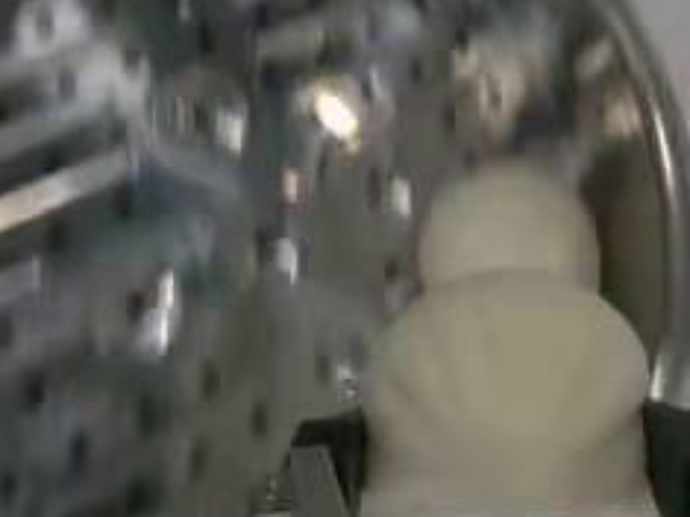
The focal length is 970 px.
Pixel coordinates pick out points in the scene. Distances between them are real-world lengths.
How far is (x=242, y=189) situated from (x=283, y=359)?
66 mm

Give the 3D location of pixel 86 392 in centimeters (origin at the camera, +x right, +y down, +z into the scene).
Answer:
(-8.7, 4.5, 34.8)

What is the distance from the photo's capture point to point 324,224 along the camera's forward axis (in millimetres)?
380

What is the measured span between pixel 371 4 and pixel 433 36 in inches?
1.11

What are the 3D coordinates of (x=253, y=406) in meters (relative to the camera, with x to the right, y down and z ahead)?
(-0.032, 0.054, 0.365)

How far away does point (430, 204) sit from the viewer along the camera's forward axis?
1.277 ft

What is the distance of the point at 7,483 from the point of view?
337 millimetres

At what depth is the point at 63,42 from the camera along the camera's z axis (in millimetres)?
358

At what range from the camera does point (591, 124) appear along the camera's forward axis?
381 millimetres

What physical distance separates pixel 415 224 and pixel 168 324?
4.06 inches

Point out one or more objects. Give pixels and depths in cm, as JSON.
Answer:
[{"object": "tray", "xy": [77, 239], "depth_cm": 35.2}, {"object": "bun", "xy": [509, 224], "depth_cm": 36.2}]

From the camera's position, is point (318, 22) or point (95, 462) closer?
point (95, 462)

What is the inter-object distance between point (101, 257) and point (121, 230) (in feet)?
0.038

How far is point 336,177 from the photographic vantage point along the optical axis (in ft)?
1.254

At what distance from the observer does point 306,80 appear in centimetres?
38.3

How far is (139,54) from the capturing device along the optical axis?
36.5 centimetres
